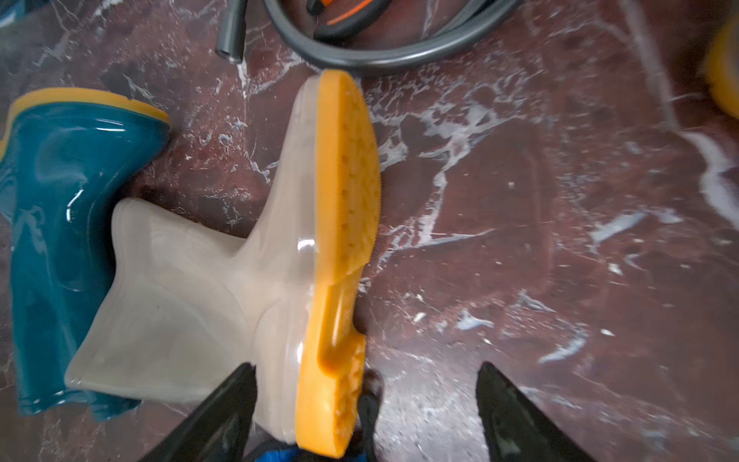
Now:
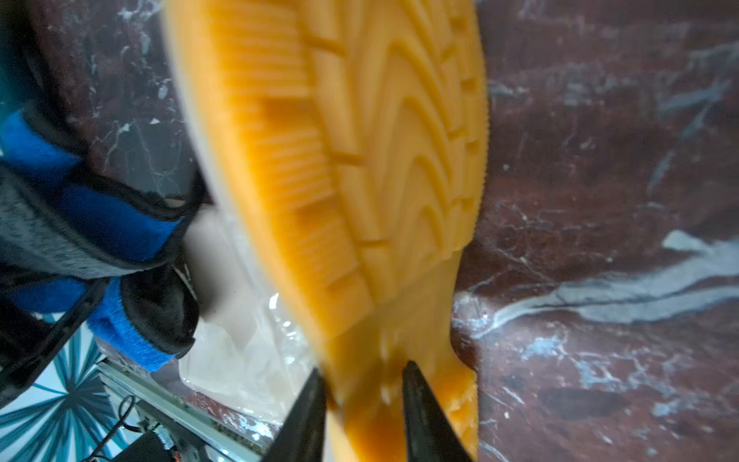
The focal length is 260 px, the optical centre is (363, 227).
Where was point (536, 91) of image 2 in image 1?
[585, 410]
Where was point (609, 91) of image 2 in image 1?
[619, 421]
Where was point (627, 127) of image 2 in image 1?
[630, 440]
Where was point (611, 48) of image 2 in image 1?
[617, 402]
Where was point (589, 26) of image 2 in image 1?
[606, 390]
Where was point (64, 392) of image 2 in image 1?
out of view
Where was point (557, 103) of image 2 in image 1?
[596, 419]
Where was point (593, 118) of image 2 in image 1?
[614, 431]
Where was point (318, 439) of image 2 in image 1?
on the gripper
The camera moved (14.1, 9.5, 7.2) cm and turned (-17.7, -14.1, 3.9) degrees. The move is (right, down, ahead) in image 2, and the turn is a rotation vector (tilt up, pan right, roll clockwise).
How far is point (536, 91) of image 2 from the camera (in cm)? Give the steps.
In image 1: (585, 410)
Lens distortion: small, but non-square pixels can throw off triangulation
Depth by eye ~ 8.8 cm
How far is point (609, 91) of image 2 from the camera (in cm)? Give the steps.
In image 1: (619, 421)
Lens distortion: small, but non-square pixels can throw off triangulation
Depth by eye ~ 7.9 cm
